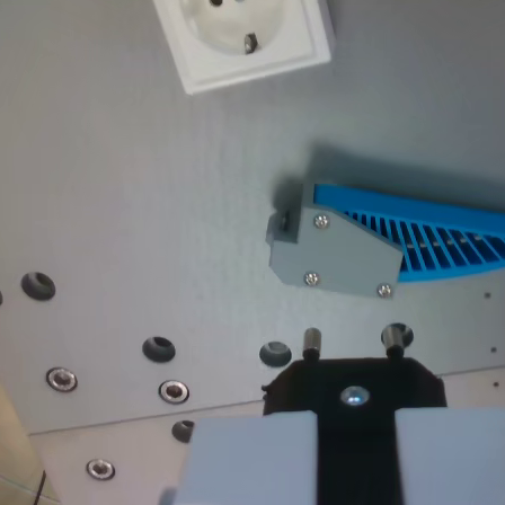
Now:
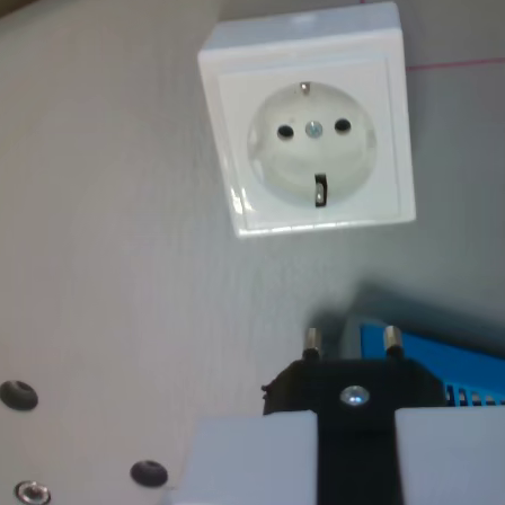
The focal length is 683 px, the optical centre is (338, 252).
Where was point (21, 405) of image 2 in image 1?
[41, 295]
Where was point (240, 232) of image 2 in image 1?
[190, 89]
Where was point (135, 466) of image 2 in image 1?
[146, 343]
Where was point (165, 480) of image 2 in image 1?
[173, 356]
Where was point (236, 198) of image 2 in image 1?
[179, 56]
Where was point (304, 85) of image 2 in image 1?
out of view
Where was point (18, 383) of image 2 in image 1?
[36, 275]
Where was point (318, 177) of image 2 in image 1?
[248, 35]
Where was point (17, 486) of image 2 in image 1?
[47, 373]
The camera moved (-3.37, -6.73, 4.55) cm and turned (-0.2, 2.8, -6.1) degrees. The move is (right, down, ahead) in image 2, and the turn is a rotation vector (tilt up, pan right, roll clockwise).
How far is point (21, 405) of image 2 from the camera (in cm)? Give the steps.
Match in image 1: (41, 295)
Lens distortion: small
Corrected for the turn = (41, 295) rotated by (0.2, -2.8, 6.1) degrees = (-2, 259)
Parallax in y = 259 - 405 = -146 px
Pixels from centre = 259 - 252 = 7 px
Depth = (focal length × move down - pixels from centre × move ahead) / parallax = (683 × (-6.73) - 7 × 4.55) / (-146) = (-4596.59 - 31.85) / (-146) = -4628.44 / (-146) = 31.7 cm
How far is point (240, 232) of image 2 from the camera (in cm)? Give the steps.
Match in image 1: (190, 89)
Lens distortion: small
Corrected for the turn = (190, 89) rotated by (0.2, -2.8, 6.1) degrees = (173, 68)
Parallax in y = 68 - 232 = -164 px
Pixels from centre = 68 - 252 = -184 px
Depth = (focal length × move down - pixels from centre × move ahead) / parallax = (683 × (-6.73) - (-184) × 4.55) / (-164) = (-4596.59 - (-837.2)) / (-164) = -3759.39 / (-164) = 22.9 cm
